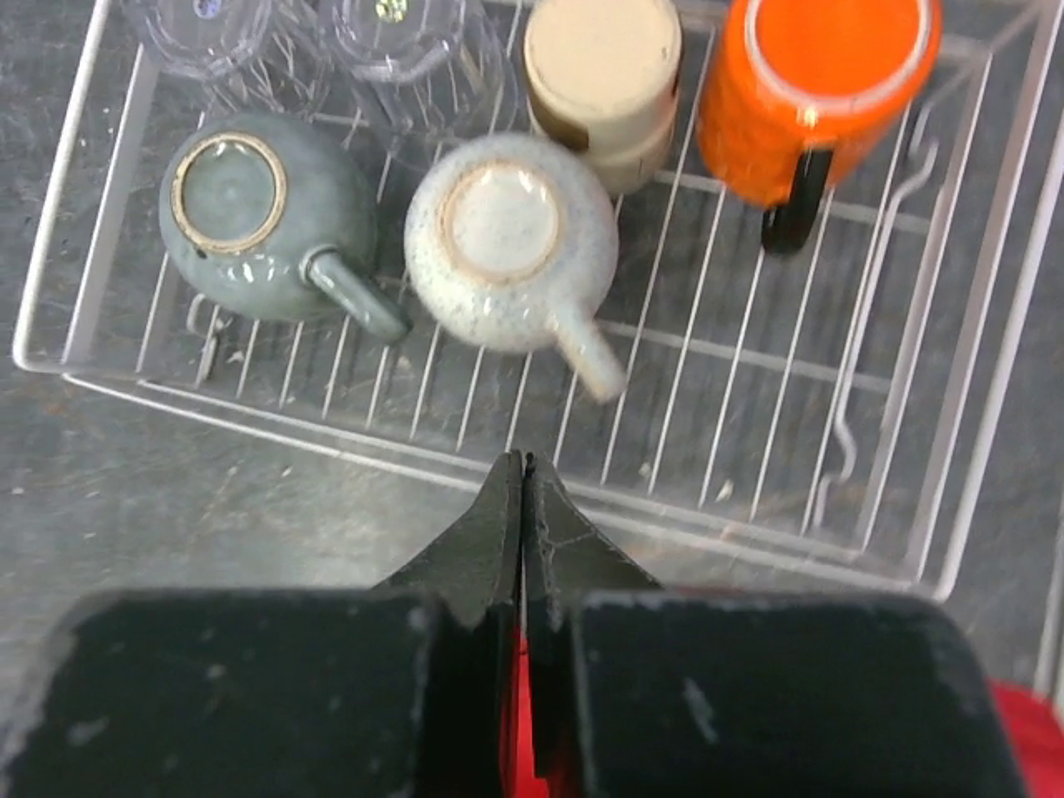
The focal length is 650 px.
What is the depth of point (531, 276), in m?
0.263
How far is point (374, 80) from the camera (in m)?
0.277
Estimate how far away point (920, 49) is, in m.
0.246
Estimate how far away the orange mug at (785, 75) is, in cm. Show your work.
Physical size: about 8.0 cm
Edges: (723, 28), (876, 143)
Size in pixels = sqrt((876 - 723)^2 + (143 - 28)^2) = 191 px
Distance = focal length * physical size / size in pixels = 650 * 8.0 / 191 = 27.2 cm
